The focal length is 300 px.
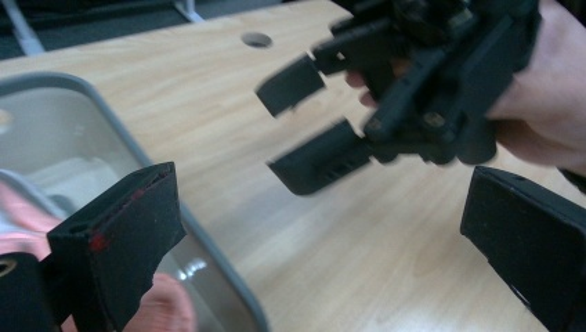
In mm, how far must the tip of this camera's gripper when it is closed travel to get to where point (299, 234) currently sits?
171

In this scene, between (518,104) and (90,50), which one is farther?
(90,50)

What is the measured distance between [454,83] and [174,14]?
1.866 m

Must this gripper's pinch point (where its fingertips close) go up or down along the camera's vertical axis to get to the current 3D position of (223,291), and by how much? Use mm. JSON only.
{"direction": "down", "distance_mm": 66}

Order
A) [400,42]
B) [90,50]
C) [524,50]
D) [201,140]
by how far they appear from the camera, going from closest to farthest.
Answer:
[524,50], [400,42], [201,140], [90,50]

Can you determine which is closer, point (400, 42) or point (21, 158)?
point (400, 42)

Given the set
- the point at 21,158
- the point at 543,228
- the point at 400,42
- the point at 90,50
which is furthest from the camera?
the point at 90,50

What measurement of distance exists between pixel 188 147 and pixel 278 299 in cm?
18.0

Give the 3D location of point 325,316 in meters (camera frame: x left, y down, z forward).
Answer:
(-0.025, 0.117, 0.234)

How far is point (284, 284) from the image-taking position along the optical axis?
0.801 ft

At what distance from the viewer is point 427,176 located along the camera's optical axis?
35.3cm

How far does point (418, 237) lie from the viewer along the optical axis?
0.296 meters

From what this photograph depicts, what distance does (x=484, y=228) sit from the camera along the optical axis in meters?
0.083

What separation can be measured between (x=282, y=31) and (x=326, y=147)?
1.476ft

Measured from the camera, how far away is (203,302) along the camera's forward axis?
221mm

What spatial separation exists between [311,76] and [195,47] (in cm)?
31.9

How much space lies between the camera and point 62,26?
4.552 ft

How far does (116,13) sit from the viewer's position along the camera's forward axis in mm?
1544

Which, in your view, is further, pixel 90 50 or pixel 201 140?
pixel 90 50

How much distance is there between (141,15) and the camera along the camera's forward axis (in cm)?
157.5

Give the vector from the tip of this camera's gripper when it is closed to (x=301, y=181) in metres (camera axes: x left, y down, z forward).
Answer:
(0.006, -0.001, 0.018)

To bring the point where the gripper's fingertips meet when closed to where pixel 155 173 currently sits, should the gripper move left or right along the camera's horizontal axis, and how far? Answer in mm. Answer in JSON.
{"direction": "left", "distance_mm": 45}

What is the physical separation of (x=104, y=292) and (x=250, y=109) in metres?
0.330

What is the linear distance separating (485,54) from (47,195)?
0.324 meters

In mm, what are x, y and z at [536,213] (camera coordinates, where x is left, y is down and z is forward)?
(-55, 11, 67)

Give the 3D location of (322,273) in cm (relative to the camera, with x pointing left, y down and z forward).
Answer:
(-2.5, 9.1, 25.6)

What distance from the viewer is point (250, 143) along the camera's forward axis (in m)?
0.338
